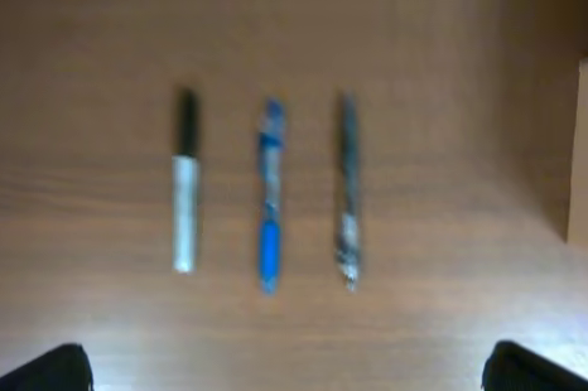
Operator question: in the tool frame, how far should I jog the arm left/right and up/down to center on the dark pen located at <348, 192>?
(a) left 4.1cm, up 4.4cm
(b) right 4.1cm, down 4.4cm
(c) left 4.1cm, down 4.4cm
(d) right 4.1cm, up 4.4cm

b

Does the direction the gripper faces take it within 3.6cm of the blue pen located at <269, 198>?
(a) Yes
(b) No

b

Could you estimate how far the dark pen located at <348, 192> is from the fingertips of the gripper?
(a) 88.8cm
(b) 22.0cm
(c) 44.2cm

b

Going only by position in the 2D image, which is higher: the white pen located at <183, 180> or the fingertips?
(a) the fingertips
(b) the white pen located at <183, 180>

b

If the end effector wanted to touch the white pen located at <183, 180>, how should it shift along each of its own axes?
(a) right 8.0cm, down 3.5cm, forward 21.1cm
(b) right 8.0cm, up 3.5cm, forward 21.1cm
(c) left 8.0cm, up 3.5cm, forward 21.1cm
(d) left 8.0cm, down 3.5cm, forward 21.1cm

d

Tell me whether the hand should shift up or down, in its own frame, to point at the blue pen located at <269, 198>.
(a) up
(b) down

b

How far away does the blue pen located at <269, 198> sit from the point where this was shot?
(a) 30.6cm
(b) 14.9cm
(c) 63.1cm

a

